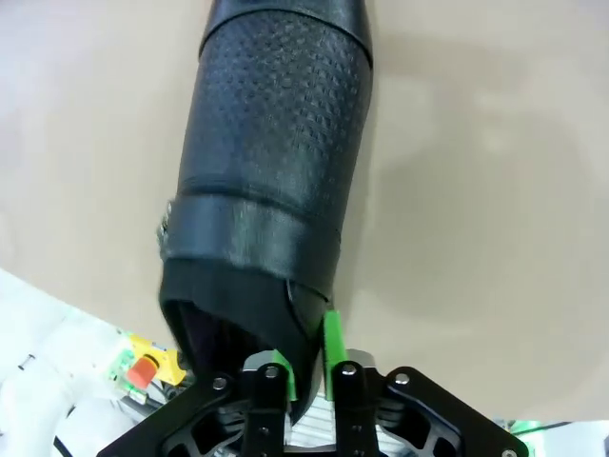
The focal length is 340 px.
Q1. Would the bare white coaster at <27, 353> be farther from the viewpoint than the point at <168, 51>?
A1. This image doesn't seem to have a bare white coaster in it.

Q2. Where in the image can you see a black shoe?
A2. <276, 162>

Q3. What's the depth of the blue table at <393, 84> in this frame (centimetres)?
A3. This photo doesn't show any blue table.

